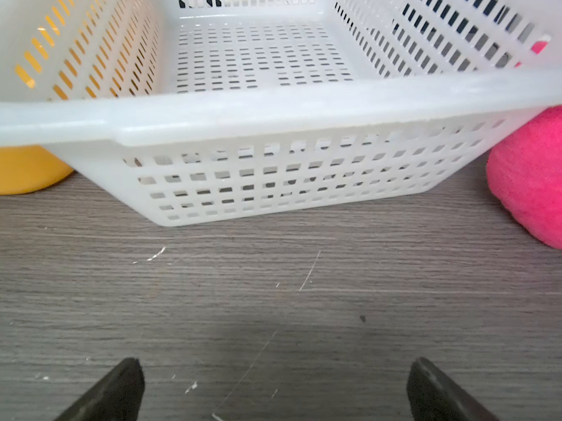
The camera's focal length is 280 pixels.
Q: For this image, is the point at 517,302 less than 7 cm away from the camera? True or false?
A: false
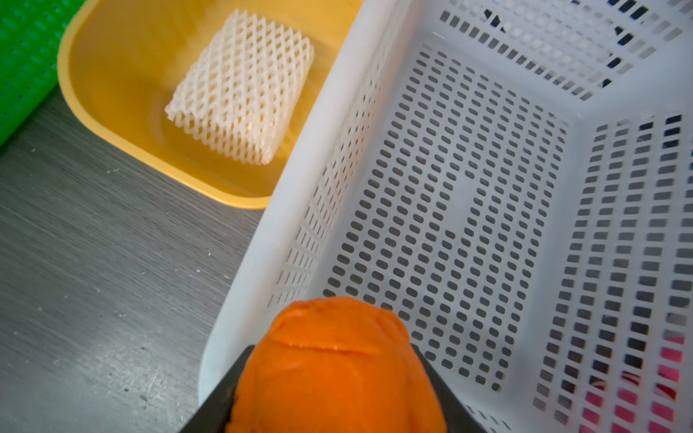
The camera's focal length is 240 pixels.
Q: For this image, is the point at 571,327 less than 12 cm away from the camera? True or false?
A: false
